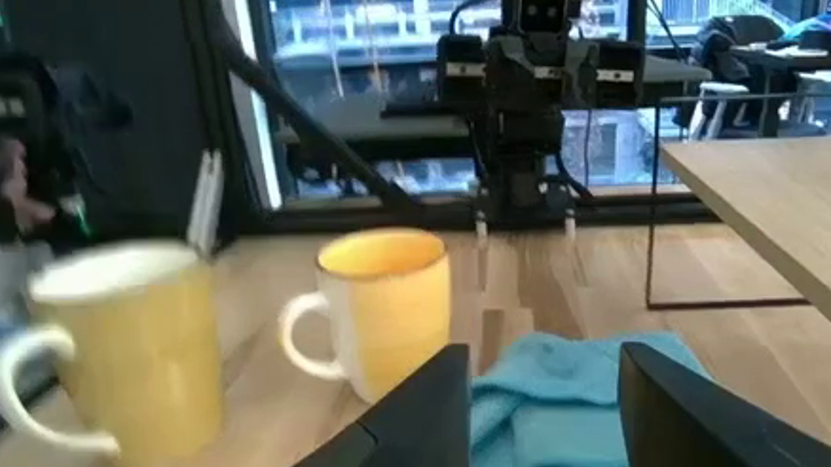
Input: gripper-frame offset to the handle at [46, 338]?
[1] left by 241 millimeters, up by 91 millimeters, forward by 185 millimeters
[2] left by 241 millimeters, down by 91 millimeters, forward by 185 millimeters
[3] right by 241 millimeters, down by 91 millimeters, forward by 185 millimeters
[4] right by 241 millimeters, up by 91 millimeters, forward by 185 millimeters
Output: 2
